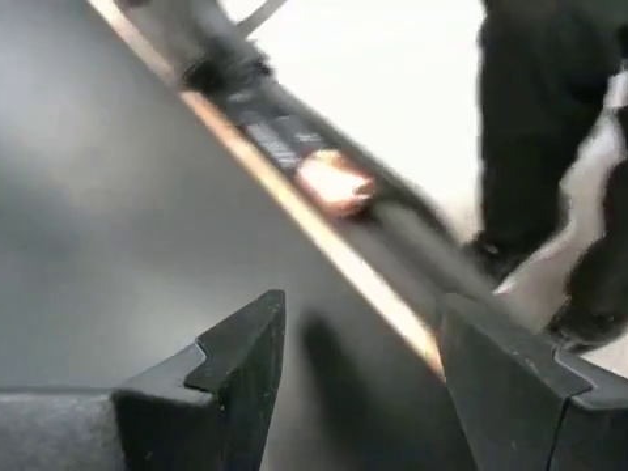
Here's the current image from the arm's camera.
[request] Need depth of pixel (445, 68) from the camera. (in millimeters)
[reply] Pixel (445, 68) sits about 1009 mm away.
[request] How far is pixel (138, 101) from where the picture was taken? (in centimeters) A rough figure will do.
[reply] 19 cm from the camera.
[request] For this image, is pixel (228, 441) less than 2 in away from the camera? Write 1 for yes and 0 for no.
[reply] 0
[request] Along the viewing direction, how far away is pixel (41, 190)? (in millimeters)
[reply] Around 184 mm.
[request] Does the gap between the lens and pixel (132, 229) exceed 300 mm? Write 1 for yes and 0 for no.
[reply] 0
